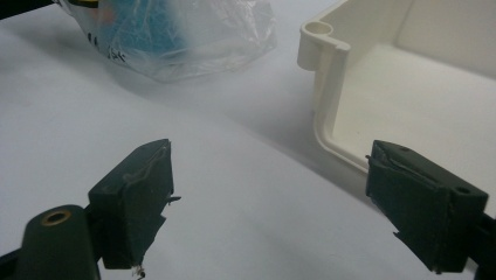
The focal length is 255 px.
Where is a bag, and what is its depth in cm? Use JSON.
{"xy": [174, 35], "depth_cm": 24.0}
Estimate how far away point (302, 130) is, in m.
0.207
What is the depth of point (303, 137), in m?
0.201
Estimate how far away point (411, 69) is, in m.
0.255
